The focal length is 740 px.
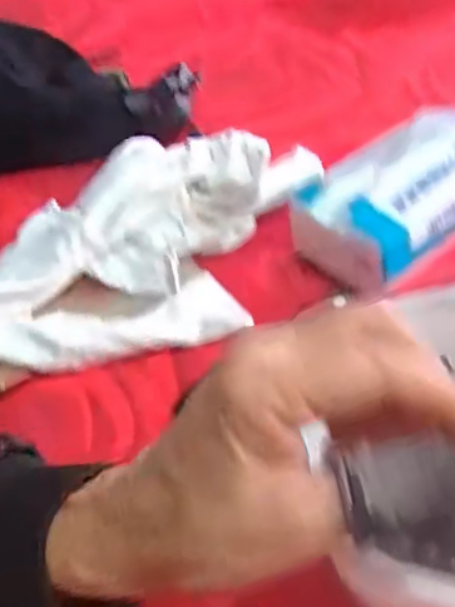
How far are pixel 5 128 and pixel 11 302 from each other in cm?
27.8

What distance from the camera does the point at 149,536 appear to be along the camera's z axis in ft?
0.752

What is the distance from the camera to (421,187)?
1.604ft

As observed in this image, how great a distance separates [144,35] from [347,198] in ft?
2.052

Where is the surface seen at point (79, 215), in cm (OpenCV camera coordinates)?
(-10.4, -6.3, 53.1)

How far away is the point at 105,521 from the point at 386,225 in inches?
11.76

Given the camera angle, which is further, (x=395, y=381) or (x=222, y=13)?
(x=222, y=13)

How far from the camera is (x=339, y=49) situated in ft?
2.677

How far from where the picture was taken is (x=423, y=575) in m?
0.274

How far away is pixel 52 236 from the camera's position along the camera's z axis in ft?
1.729

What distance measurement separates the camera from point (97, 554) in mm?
238

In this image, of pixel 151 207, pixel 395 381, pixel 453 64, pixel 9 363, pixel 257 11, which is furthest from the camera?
pixel 257 11

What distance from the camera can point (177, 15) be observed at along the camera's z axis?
1004 millimetres

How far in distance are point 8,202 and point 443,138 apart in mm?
379

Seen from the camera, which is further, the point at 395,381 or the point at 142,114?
the point at 142,114

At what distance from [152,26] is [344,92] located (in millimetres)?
384

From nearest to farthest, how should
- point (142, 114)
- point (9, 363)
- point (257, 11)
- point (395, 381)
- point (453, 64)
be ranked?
point (395, 381)
point (9, 363)
point (142, 114)
point (453, 64)
point (257, 11)

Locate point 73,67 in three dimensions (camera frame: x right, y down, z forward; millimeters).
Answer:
(-150, -230, 717)

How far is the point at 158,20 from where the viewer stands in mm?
996

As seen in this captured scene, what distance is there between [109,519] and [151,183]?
1.093 feet

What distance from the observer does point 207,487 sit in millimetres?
222

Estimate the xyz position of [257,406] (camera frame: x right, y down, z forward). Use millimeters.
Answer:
(9, 29, 218)

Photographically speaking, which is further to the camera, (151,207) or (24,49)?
(24,49)
